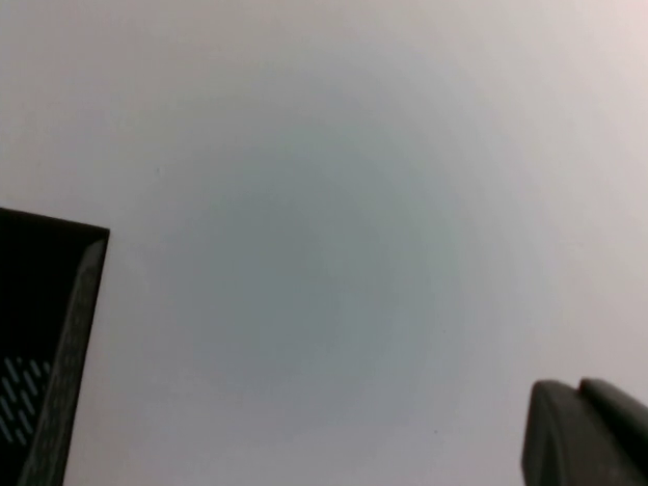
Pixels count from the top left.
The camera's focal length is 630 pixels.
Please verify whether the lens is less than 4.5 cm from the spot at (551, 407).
no
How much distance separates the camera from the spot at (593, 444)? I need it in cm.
The camera sees the spot at (593, 444) at a depth of 8.8 cm.
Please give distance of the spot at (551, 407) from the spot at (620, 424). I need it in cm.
The vector from the spot at (551, 407) to the spot at (620, 424) has a length of 1.0 cm.
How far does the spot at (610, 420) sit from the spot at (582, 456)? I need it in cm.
The distance from the spot at (582, 456) to the spot at (610, 420) is 1.4 cm.
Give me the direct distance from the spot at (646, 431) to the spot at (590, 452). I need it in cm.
Measured point to point, the spot at (646, 431) and the spot at (590, 452) are 1.2 cm apart.
